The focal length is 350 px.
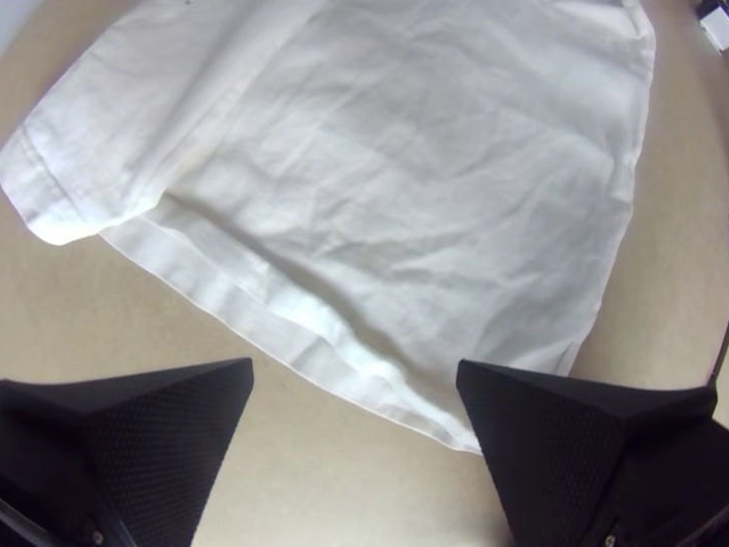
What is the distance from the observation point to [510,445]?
0.076 metres

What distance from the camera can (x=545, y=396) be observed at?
64 mm

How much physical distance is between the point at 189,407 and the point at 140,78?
18.1 centimetres

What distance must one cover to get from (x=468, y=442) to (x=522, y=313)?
0.232ft

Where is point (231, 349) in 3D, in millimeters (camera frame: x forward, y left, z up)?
(162, 66, -38)

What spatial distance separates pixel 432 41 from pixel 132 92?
174mm

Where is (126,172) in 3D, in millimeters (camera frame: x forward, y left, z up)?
(140, 118, 51)

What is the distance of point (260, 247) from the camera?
16.1 centimetres

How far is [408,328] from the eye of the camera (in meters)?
0.162

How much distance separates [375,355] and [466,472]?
0.092 m

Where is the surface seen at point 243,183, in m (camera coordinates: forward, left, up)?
(0.161, 0.059, 0.044)

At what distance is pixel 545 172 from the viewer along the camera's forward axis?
16.8 cm

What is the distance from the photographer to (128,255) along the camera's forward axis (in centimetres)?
15.4

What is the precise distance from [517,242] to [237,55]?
0.176 meters

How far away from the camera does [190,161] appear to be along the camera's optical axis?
0.515 feet

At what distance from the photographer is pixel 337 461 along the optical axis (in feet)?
0.535

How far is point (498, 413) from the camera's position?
82 mm

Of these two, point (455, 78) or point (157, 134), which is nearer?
point (157, 134)
